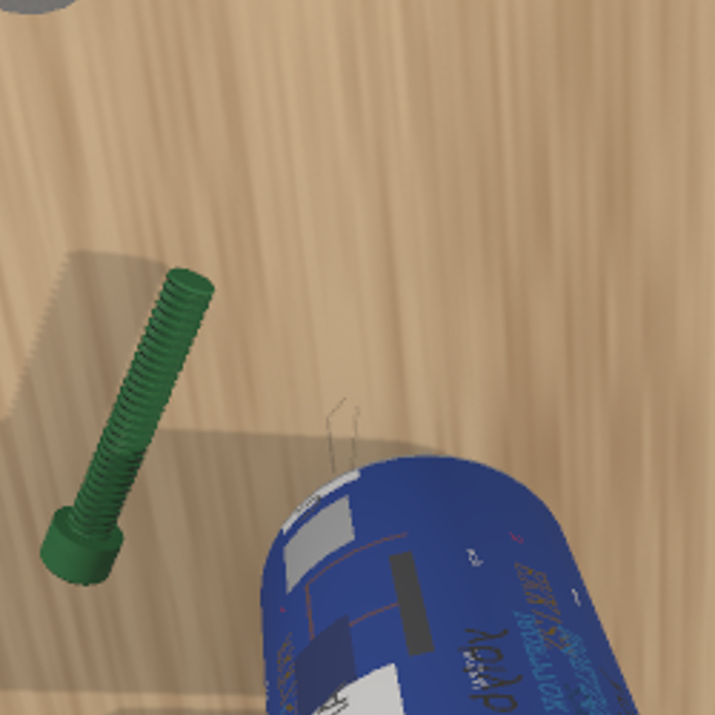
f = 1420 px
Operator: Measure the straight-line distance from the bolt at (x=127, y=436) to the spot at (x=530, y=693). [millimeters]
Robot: Just about 78 mm.
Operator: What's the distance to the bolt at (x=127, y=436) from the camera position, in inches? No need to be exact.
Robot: Roughly 9 in.
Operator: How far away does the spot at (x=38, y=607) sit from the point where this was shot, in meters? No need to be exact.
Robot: Roughly 0.24 m from the viewpoint.
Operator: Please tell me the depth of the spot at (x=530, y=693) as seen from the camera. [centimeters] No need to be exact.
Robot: Approximately 18 cm.
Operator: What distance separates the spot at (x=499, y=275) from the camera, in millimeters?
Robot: About 226 mm from the camera.
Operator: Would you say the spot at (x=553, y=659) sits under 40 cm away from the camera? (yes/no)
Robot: yes
